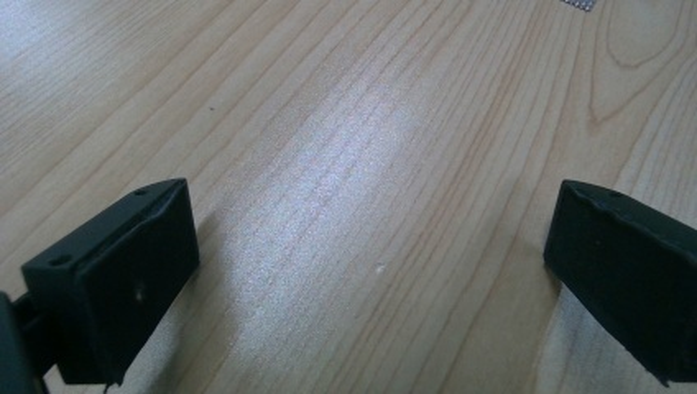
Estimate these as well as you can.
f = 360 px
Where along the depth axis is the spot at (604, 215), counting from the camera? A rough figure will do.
3 inches
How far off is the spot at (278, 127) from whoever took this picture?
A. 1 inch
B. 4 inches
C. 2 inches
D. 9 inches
B
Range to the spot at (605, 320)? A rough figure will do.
3 inches
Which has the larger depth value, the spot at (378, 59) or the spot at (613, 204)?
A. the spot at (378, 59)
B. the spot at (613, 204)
A
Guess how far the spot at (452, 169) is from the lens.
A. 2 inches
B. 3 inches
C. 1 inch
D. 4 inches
D
